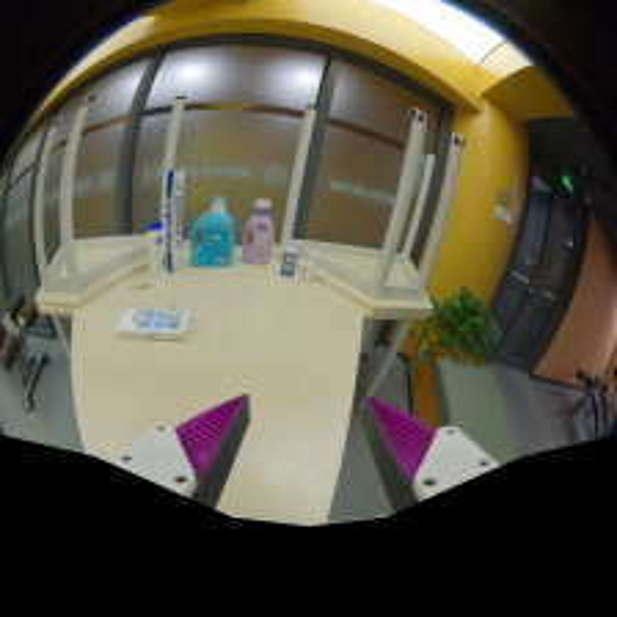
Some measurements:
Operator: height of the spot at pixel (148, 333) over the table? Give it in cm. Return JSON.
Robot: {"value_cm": 2}
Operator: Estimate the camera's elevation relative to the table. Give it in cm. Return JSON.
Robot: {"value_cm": 41}
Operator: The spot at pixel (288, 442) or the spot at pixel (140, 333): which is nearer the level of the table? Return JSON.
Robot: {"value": "spot at pixel (288, 442)"}
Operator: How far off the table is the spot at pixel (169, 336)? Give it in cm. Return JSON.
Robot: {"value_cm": 2}
